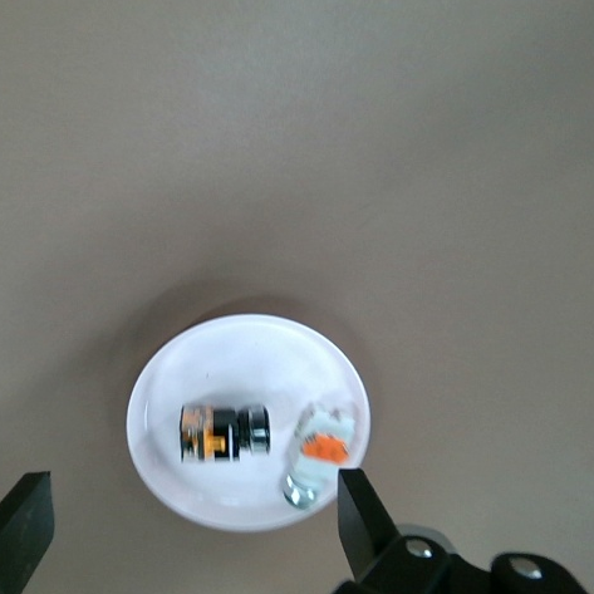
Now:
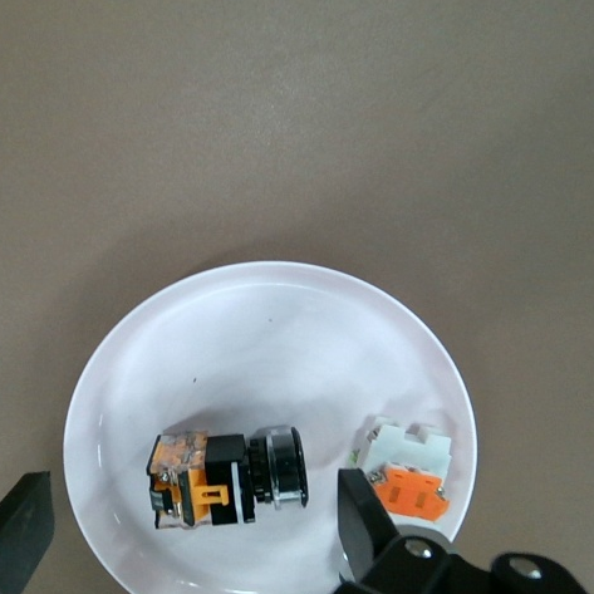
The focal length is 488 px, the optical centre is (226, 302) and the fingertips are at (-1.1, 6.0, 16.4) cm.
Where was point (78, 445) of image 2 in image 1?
[134, 411]
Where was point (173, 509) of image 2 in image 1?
[192, 451]
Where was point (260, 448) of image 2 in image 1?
[244, 419]
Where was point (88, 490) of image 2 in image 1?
[139, 437]
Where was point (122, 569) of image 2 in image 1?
[157, 486]
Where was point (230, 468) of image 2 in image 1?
[228, 429]
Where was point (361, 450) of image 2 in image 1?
[303, 422]
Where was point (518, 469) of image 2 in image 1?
[394, 438]
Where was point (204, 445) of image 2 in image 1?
[211, 415]
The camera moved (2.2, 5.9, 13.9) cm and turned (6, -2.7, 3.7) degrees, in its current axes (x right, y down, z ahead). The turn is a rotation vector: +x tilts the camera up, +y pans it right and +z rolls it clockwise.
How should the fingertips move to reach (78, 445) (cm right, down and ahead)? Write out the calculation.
Match in image 1: (134, 411)
Lens distortion: small
Corrected for the turn = (134, 411) rotated by (-6, 2.7, -3.7) degrees = (164, 470)
Parallax in x = 164 - 78 = 86 px
Pixels from centre = 164 - 226 = -62 px
Depth = (focal length * move right - pixels from centre * move ahead) / parallax = (488 * 2.2 - (-62) * 13.9) / 86 = (1073.6 - (-861.8)) / 86 = 1935.4 / 86 = 22.5 cm
Right of the camera = (x - centre x) * depth / focal length = (78 - 226) * 22.5 / 488 = -6.8 cm
Down from the camera = (y - centre y) * depth / focal length = (445 - 302) * 22.5 / 488 = 6.6 cm
From the fingertips = (right, down, depth) - fingertips = (-6.8, 6.6, 22.5) - (-1.1, 6.0, 16.4) = (-5.7, 0.6, 6.1) cm
Is that point where the fingertips would close? no
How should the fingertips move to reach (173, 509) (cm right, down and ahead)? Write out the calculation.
Match in image 1: (192, 451)
Lens distortion: small
Corrected for the turn = (192, 451) rotated by (-6, 2.7, -3.7) degrees = (226, 510)
Parallax in x = 226 - 173 = 53 px
Pixels from centre = 226 - 226 = 0 px
Depth = (focal length * move right - pixels from centre * move ahead) / parallax = (488 * 2.2 - 0 * 13.9) / 53 = (1073.6 - 0) / 53 = 1073.6 / 53 = 20.3 cm
Right of the camera = (x - centre x) * depth / focal length = (173 - 226) * 20.3 / 488 = -2.2 cm
Down from the camera = (y - centre y) * depth / focal length = (509 - 302) * 20.3 / 488 = 8.6 cm
From the fingertips = (right, down, depth) - fingertips = (-2.2, 8.6, 20.3) - (-1.1, 6.0, 16.4) = (-1.1, 2.6, 3.9) cm
Is that point where the fingertips would close? no
